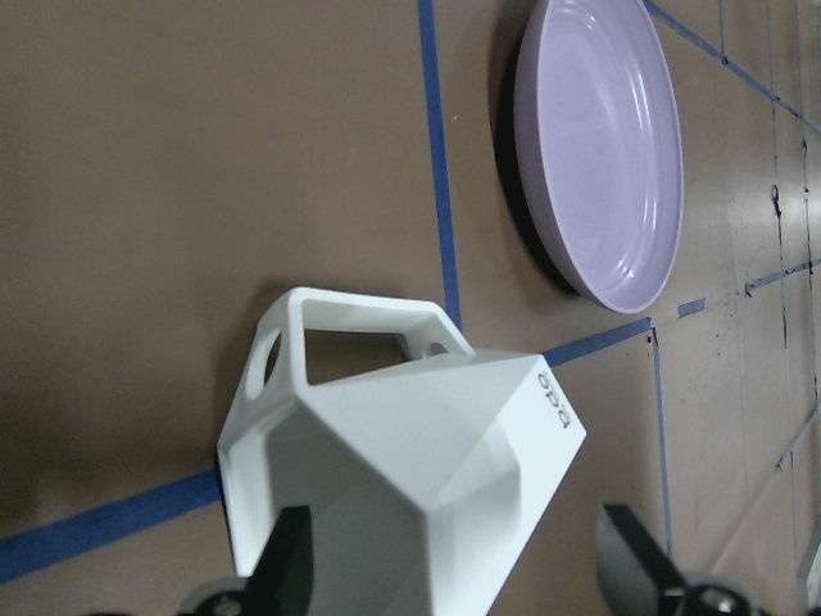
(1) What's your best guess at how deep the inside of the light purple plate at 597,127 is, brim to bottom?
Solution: 22 millimeters.
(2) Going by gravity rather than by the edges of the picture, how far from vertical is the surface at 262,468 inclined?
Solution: 4 deg.
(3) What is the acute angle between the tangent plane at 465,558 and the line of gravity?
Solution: 85 deg.
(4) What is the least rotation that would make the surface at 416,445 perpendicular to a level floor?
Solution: 37 deg.
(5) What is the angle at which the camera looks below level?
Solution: 42 deg.
